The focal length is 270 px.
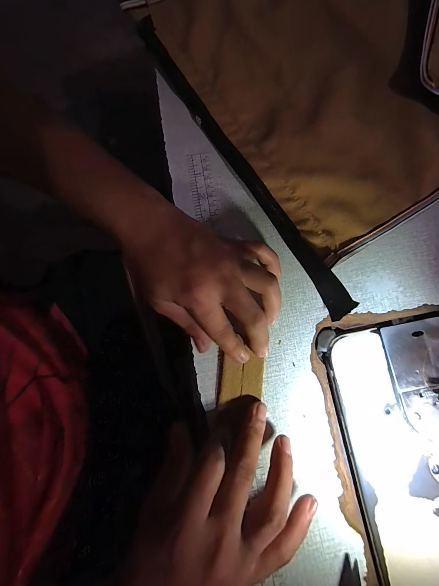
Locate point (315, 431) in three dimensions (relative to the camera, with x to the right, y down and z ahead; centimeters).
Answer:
(8.2, 10.9, 24.2)

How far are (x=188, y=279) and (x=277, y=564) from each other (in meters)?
0.196

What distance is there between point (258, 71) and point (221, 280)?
0.241m

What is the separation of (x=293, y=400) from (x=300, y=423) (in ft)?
0.060

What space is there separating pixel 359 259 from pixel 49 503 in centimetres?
34.9

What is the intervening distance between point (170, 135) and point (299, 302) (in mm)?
219

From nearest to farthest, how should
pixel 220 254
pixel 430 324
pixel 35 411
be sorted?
1. pixel 220 254
2. pixel 430 324
3. pixel 35 411

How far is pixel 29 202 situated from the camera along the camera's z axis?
13.30 inches

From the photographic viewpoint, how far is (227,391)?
0.249 metres

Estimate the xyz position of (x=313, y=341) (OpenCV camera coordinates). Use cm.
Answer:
(8.6, 3.9, 24.7)

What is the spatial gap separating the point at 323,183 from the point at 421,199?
97mm

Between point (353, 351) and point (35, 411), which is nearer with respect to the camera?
point (353, 351)

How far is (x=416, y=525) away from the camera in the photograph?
23.3 centimetres

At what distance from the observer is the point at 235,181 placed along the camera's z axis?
26.4 cm

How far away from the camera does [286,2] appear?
0.260m

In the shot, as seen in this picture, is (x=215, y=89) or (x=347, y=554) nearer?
(x=347, y=554)

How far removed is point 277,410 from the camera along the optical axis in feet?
0.811

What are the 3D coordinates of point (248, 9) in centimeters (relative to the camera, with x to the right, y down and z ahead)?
(3.4, -33.3, 26.7)

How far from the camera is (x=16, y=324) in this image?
1.001 ft

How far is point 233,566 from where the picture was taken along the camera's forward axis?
200 mm

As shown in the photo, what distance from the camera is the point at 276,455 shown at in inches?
8.75

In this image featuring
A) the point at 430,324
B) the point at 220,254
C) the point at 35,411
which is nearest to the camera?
the point at 220,254
